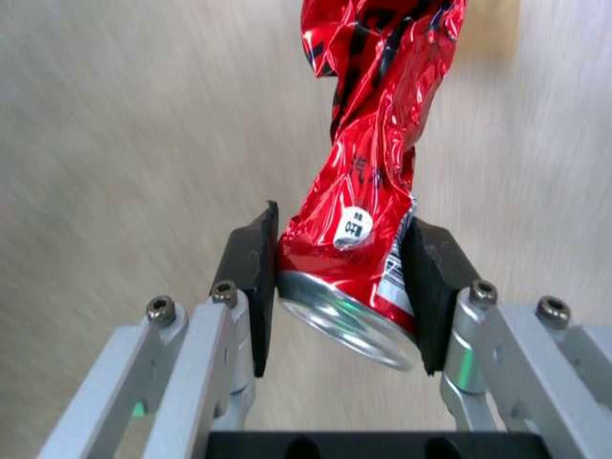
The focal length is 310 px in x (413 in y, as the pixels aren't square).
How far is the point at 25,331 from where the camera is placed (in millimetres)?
276

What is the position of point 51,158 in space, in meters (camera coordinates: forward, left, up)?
(0.336, 0.281, 0.055)

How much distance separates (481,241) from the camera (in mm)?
249

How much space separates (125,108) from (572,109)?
1.453 feet

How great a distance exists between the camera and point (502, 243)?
0.247 meters

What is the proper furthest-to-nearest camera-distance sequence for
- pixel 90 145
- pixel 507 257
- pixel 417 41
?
pixel 90 145 → pixel 507 257 → pixel 417 41

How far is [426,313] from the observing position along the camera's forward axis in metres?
0.098

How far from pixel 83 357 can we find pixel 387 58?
298 mm

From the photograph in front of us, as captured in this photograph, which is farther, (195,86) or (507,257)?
(195,86)

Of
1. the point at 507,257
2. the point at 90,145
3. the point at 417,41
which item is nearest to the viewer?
the point at 417,41

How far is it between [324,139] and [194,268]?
15.0 centimetres

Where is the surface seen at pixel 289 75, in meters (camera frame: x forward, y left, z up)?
(0.328, 0.020, 0.119)

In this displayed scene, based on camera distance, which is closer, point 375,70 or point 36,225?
point 375,70

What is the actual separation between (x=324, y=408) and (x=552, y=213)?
0.219 metres

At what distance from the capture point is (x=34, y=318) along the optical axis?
279 millimetres

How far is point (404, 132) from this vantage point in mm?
123

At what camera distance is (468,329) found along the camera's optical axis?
0.273 feet

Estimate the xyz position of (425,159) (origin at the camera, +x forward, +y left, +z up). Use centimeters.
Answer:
(27.8, -10.5, 4.5)

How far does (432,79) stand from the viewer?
0.416ft

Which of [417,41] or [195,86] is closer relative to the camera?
[417,41]

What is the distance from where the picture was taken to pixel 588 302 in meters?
0.226

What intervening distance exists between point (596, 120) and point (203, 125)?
0.360 meters

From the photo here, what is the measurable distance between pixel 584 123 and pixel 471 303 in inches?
11.01
